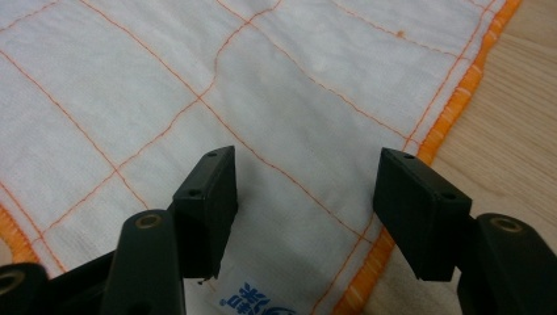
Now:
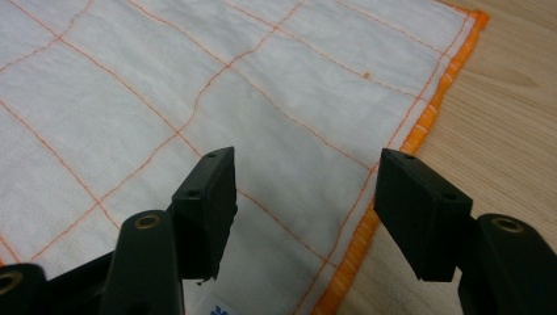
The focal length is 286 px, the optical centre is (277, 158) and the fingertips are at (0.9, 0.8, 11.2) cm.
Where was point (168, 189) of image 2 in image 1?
[191, 159]
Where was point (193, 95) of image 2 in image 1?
[212, 54]
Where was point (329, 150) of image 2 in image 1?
[360, 117]
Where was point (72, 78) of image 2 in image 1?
[85, 36]
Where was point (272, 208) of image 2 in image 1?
[302, 179]
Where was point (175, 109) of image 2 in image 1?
[196, 72]
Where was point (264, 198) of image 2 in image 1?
[293, 169]
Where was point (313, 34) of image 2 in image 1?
out of view
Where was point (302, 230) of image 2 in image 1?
[335, 204]
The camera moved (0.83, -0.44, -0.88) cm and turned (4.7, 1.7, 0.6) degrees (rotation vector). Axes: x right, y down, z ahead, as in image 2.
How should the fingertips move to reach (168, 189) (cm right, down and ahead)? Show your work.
Same point in image 1: (191, 159)
Lens distortion: small
Without the rotation = (191, 159) rotated by (-4.7, -1.7, -0.6) degrees = (181, 184)
Disparity in x = 181 - 168 = 13 px
Pixels from centre = 181 - 277 = -96 px
Depth = (focal length * move right - pixels from centre * move ahead) / disparity = (286 * 0.83 - (-96) * (-0.88)) / 13 = (237.38 - 84.48) / 13 = 152.9 / 13 = 11.8 cm
Right of the camera = (x - centre x) * depth / focal length = (168 - 277) * 11.8 / 286 = -4.5 cm
Down from the camera = (y - centre y) * depth / focal length = (189 - 158) * 11.8 / 286 = 1.3 cm
From the fingertips = (right, down, depth) - fingertips = (-4.5, 1.3, 11.8) - (0.9, 0.8, 11.2) = (-5.4, 0.5, 0.6) cm
Between the fingers? no
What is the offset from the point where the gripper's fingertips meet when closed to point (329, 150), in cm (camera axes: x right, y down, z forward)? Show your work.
Same point in image 1: (360, 117)
Lens distortion: small
Without the rotation = (360, 117) rotated by (-4.7, -1.7, -0.6) degrees = (350, 140)
Disparity in x = 350 - 329 = 21 px
Pixels from centre = 350 - 277 = 73 px
Depth = (focal length * move right - pixels from centre * move ahead) / disparity = (286 * 0.83 - 73 * (-0.88)) / 21 = (237.38 - (-64.24)) / 21 = 301.62 / 21 = 14.4 cm
Right of the camera = (x - centre x) * depth / focal length = (329 - 277) * 14.4 / 286 = 2.6 cm
Down from the camera = (y - centre y) * depth / focal length = (150 - 158) * 14.4 / 286 = -0.4 cm
From the fingertips = (right, down, depth) - fingertips = (2.6, -0.4, 14.4) - (0.9, 0.8, 11.2) = (1.7, -1.2, 3.2) cm
Between the fingers? no
